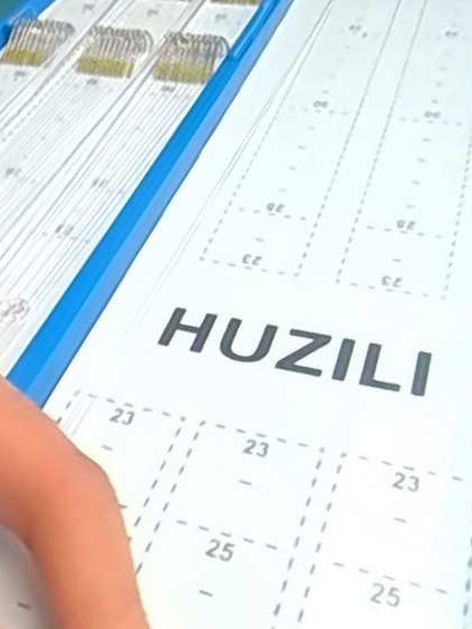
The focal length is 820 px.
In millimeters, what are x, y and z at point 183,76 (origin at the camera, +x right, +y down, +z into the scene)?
(-16, -73, 245)

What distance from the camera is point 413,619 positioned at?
0.12 meters

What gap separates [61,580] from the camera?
112 millimetres

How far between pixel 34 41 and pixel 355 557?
0.673 feet

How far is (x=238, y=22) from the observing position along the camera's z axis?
0.28m

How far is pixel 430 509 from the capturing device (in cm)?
13.4

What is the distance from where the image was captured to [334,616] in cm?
12.2

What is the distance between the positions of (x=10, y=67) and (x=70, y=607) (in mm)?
194

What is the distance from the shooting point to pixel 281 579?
0.13m

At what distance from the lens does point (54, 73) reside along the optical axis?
255mm

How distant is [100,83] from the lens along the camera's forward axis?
24.6cm

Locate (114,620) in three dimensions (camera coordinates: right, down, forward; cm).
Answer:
(-1.6, 4.0, 11.1)

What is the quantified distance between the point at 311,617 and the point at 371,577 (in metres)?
0.01

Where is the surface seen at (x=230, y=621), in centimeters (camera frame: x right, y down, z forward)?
(-0.1, 4.4, 12.3)

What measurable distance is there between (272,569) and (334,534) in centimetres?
1.1

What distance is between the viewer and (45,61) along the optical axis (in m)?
0.26

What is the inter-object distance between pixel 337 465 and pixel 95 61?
168 mm
